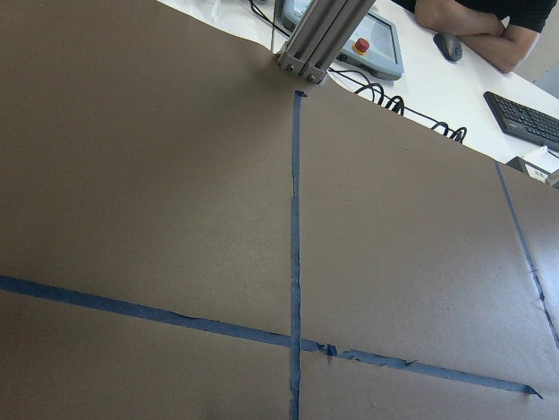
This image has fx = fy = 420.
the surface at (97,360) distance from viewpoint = 29cm
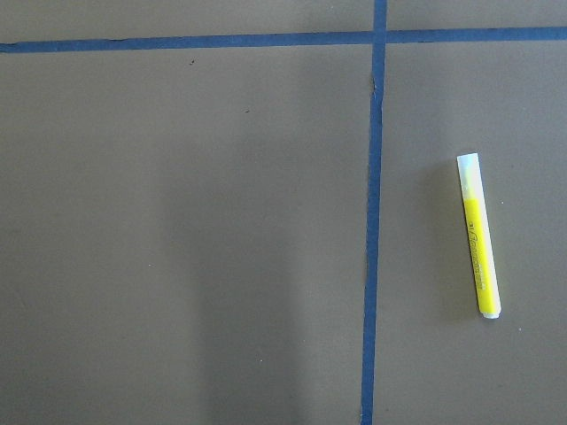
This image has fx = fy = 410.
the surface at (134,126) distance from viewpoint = 37cm
